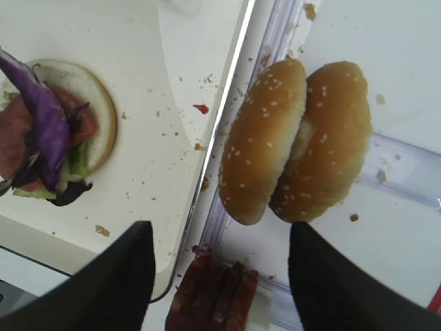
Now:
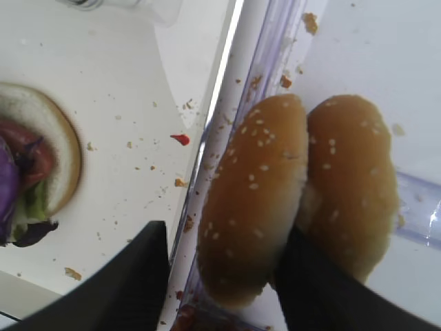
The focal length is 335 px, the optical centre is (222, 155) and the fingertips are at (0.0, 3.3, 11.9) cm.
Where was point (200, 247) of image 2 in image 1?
[224, 170]
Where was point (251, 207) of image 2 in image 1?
[265, 127]
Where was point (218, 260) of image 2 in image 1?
[239, 170]
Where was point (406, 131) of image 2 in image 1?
[387, 100]
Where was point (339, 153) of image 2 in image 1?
[328, 95]
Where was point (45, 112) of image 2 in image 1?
[90, 83]
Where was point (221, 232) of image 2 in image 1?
[241, 150]
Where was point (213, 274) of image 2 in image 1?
[237, 180]
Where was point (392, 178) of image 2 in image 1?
[366, 111]
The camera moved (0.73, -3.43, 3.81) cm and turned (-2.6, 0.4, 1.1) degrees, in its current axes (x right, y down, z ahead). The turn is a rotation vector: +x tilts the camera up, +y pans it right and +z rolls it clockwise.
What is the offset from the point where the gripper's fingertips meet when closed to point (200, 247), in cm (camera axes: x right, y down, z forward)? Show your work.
In image 1: (224, 170)
Lens distortion: small
With the camera's turn undone = (224, 170) rotated by (2.6, -0.4, -1.1) degrees = (222, 155)
Disparity in y = 155 - 247 = -92 px
Pixels from centre = 155 - 155 = 0 px
Depth = (focal length · move down - pixels from centre · move ahead) / disparity = (335 · (-3.43) - 0 · 3.81) / (-92) = (-1149.05 - 0) / (-92) = -1149.05 / (-92) = 12.5 cm
Right of the camera = (x - centre x) · depth / focal length = (200 - 222) · 12.5 / 335 = -0.8 cm
Down from the camera = (y - centre y) · depth / focal length = (247 - 155) · 12.5 / 335 = 3.4 cm
From the fingertips = (right, down, depth) - fingertips = (-0.8, 3.4, 12.5) - (0.0, 3.3, 11.9) = (-0.8, 0.1, 0.6) cm
Between the fingers? yes
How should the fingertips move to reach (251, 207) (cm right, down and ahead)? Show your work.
In image 1: (265, 127)
Lens distortion: small
With the camera's turn undone = (265, 127) rotated by (2.6, -0.4, -1.1) degrees = (262, 111)
Disparity in y = 111 - 207 = -96 px
Pixels from centre = 111 - 155 = -44 px
Depth = (focal length · move down - pixels from centre · move ahead) / disparity = (335 · (-3.43) - (-44) · 3.81) / (-96) = (-1149.05 - (-167.64)) / (-96) = -981.41 / (-96) = 10.2 cm
Right of the camera = (x - centre x) · depth / focal length = (251 - 222) · 10.2 / 335 = 0.9 cm
Down from the camera = (y - centre y) · depth / focal length = (207 - 155) · 10.2 / 335 = 1.6 cm
From the fingertips = (right, down, depth) - fingertips = (0.9, 1.6, 10.2) - (0.0, 3.3, 11.9) = (0.9, -1.7, -1.7) cm
Between the fingers? no
